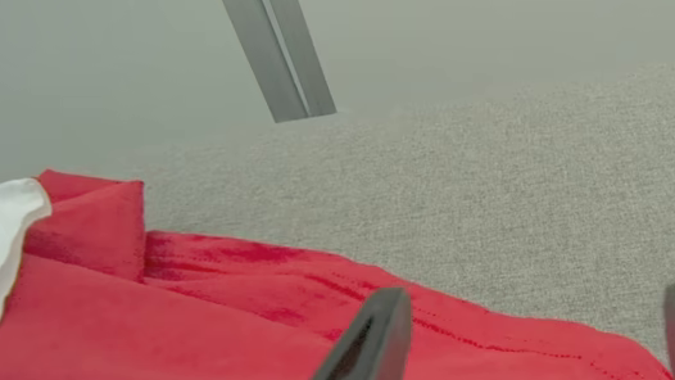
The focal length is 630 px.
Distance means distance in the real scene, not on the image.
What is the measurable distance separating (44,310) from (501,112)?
0.253 meters

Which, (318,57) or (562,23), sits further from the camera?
(318,57)

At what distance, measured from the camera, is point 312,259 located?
264 mm

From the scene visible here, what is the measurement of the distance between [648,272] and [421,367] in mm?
102

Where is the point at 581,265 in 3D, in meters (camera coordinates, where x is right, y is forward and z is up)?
(0.093, 0.230, -0.028)

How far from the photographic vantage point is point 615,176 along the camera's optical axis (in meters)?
0.275

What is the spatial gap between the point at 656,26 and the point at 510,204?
0.503m

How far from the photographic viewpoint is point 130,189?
1.020 ft

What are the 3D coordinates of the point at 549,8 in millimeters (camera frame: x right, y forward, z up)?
(227, 673, 198)

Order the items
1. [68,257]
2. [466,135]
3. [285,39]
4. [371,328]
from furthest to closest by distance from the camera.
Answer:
[285,39] → [466,135] → [68,257] → [371,328]

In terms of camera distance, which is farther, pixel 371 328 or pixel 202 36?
pixel 202 36

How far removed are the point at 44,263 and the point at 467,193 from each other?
167mm

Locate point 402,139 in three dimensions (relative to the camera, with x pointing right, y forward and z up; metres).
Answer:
(0.038, 0.374, 0.029)

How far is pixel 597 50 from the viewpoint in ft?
2.243

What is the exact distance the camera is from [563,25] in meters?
0.678

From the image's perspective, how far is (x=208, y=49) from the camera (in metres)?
0.774

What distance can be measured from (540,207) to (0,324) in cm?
19.7

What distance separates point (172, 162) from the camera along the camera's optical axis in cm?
44.0

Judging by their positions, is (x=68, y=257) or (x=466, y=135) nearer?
(x=68, y=257)

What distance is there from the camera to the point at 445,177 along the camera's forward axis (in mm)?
316

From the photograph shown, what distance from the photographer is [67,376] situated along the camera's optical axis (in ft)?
0.642

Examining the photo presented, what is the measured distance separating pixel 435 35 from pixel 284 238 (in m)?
0.467

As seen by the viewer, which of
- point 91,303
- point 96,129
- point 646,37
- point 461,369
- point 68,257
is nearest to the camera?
point 461,369
